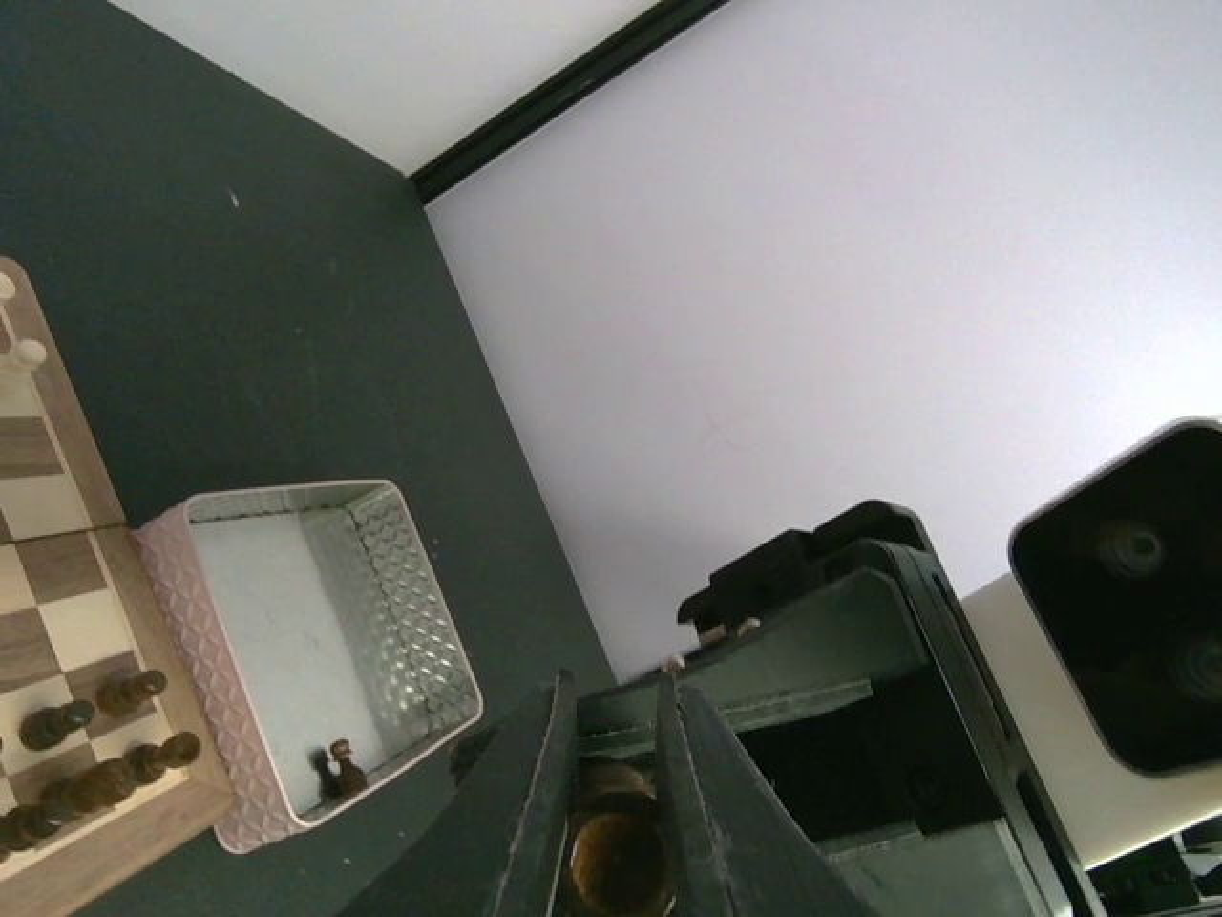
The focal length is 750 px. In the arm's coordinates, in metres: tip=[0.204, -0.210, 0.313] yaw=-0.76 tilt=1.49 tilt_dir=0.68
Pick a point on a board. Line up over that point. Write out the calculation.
Board: at (83, 625)
Where the gripper would land: (591, 733)
Error right in the picture ≈ 0.009 m (measured parallel to the ground, though from here the point appears left of the landing spot)
Error up in the picture ≈ 0.160 m
Picture right, in the arm's axes = (cos(yaw), sin(yaw)) = (cos(-0.76), sin(-0.76)) = (0.725, -0.689)
Picture up, in the arm's axes = (-sin(yaw), cos(yaw)) = (0.689, 0.725)
Move = error right × picture right + error up × picture up = 0.009 × (0.725, -0.689) + 0.160 × (0.689, 0.725) = (0.117, 0.110) m
Target = tip + move = (0.204, -0.210) + (0.117, 0.110) = (0.321, -0.100) m
Length of the move = √(0.117² + 0.110²) = 0.161 m
Lined up already (within 0.02 m)? 0.161 ≥ 0.02, so no
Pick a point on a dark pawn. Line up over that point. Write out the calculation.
Dark pawn: at (52, 725)
Where the gripper would land: (591, 733)
Error right in the picture ≈ 0.020 m (measured parallel to the ground, though from here the point appears left of the landing spot)
Error up in the picture ≈ 0.113 m
Picture right, in the arm's axes = (cos(yaw), sin(yaw)) = (cos(-0.76), sin(-0.76)) = (0.725, -0.689)
Picture up, in the arm's axes = (-sin(yaw), cos(yaw)) = (0.689, 0.725)
Move = error right × picture right + error up × picture up = 0.020 × (0.725, -0.689) + 0.113 × (0.689, 0.725) = (0.092, 0.068) m
Target = tip + move = (0.204, -0.210) + (0.092, 0.068) = (0.296, -0.142) m
Length of the move = √(0.092² + 0.068²) = 0.114 m
Lined up already (within 0.02 m)? 0.114 ≥ 0.02, so no
